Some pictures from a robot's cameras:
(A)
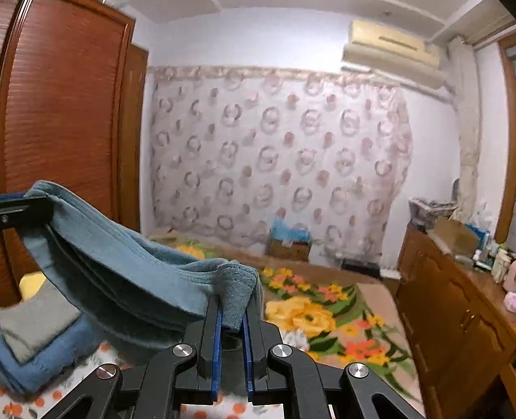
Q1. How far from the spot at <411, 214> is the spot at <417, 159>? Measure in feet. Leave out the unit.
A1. 1.3

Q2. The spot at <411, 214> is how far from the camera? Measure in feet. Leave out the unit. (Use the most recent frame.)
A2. 5.3

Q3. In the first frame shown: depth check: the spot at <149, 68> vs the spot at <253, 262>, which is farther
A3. spot at <149, 68>

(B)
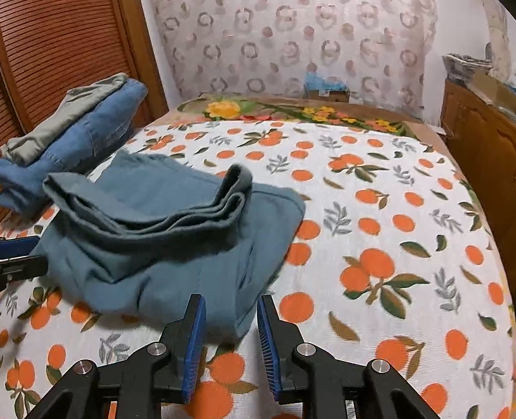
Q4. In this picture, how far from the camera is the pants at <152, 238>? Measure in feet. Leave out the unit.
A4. 0.5

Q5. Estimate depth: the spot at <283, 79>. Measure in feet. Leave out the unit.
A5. 5.2

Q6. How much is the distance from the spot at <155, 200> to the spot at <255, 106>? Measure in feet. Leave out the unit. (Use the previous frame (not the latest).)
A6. 3.6

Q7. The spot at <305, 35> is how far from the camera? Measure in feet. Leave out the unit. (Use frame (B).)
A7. 4.5

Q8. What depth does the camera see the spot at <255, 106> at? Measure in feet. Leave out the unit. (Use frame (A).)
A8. 5.6

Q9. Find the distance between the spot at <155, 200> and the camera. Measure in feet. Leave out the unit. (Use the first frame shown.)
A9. 6.6

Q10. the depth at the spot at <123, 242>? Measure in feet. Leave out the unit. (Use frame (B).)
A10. 0.5

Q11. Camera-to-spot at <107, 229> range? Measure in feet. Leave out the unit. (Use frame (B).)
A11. 0.5

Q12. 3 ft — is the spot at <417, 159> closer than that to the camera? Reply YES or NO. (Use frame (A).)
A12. NO

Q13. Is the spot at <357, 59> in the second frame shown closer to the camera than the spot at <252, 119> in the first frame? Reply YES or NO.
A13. YES

